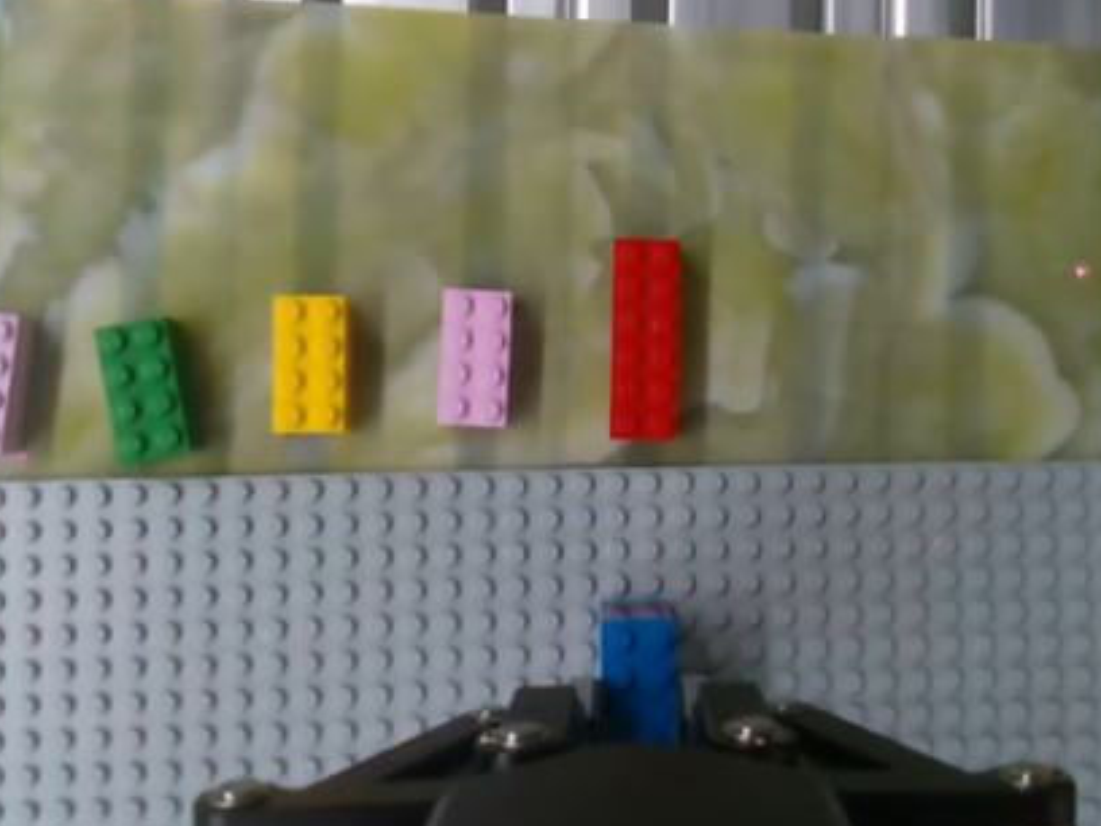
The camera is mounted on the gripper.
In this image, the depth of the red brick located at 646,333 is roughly 28 cm.
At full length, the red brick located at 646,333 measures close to 5 cm.
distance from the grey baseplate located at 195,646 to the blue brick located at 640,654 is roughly 11 cm
